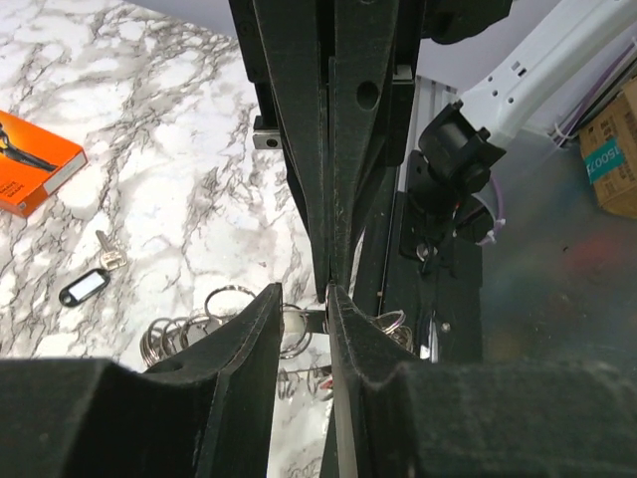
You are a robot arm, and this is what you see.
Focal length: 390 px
Give me the depth of point (621,322). Use cm. Round it. Digits only. -> 52
distance camera point (115,453)
Use cm. Round it. Digits only. -> 4
Which is further into the scene, point (464,267) or point (322,386)? -> point (464,267)
How far from the camera would you say point (246,203) is (cm)? Round it. Digits only. -> 49
Compare the depth of point (212,224) and point (317,173). Which is farther? -> point (212,224)
what's the real distance point (246,203) to point (212,224)
Use cm. Round it. Digits only. -> 5
